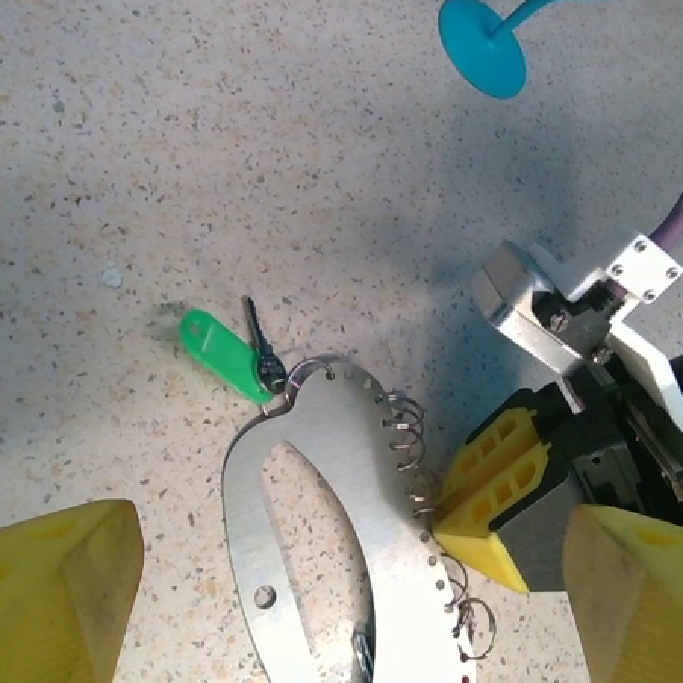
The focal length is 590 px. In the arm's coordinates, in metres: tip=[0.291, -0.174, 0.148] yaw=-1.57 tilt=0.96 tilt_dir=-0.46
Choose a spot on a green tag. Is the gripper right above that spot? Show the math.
Green tag: pixel (211, 343)
Spot straight below the gripper: (142, 533)
Offset right in the image ≈ 0.014 m
Offset up in the image ≈ 0.069 m
Image right, in the arm's axes = (cos(yaw), sin(yaw)) = (cos(-1.57), sin(-1.57)) = (0.001, -1.000)
Image up, in the arm's axes = (-sin(yaw), cos(yaw)) = (1.000, 0.001)
Move = offset right × image right + offset up × image up = 0.014 × (0.001, -1.000) + 0.069 × (1.000, 0.001) = (0.069, -0.014) m
Target = tip + move = (0.291, -0.174) + (0.069, -0.014) = (0.360, -0.188) m
Length of the move = √(0.069² + (-0.014)²) = 0.070 m
Lined up (within 0.02 m)? 0.070 ≥ 0.02, so no
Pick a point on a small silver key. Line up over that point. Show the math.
Small silver key: pixel (271, 373)
Spot straight below the gripper: (142, 533)
Offset right in the image ≈ 0.042 m
Offset up in the image ≈ 0.062 m
Image right, in the arm's axes = (cos(yaw), sin(yaw)) = (cos(-1.57), sin(-1.57)) = (0.001, -1.000)
Image up, in the arm's axes = (-sin(yaw), cos(yaw)) = (1.000, 0.001)
Move = offset right × image right + offset up × image up = 0.042 × (0.001, -1.000) + 0.062 × (1.000, 0.001) = (0.062, -0.042) m
Target = tip + move = (0.291, -0.174) + (0.062, -0.042) = (0.353, -0.216) m
Length of the move = √(0.062² + (-0.042)²) = 0.075 m
Lined up before the move (within 0.02 m)? 0.075 ≥ 0.02, so no
